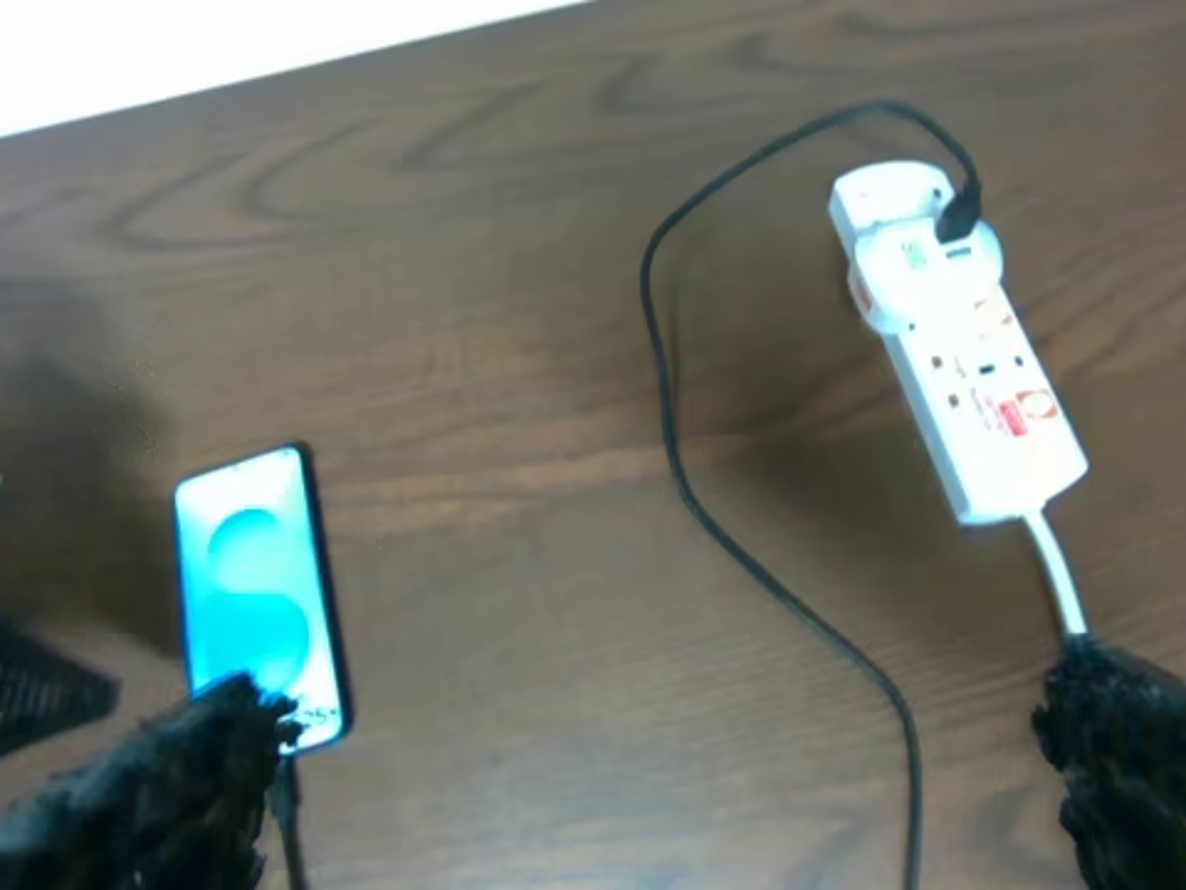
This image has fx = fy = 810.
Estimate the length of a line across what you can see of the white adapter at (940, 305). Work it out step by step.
Real span ≈ 21.1 cm
Edges: (884, 164), (1026, 520)
Span in pixels = sqrt((1026 - 884)^2 + (520 - 164)^2) = 383 px
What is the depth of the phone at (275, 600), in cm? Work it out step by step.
Real span ≈ 7.8 cm
Edges: (184, 614), (331, 592)
Span in pixels = sqrt((331 - 184)^2 + (614 - 592)^2) = 149 px
Depth = focal length * real span / span in pixels = 810 * 7.8 / 149 = 42.4 cm
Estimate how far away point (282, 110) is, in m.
0.545
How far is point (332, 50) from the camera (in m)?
0.543
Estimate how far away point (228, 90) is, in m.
0.556
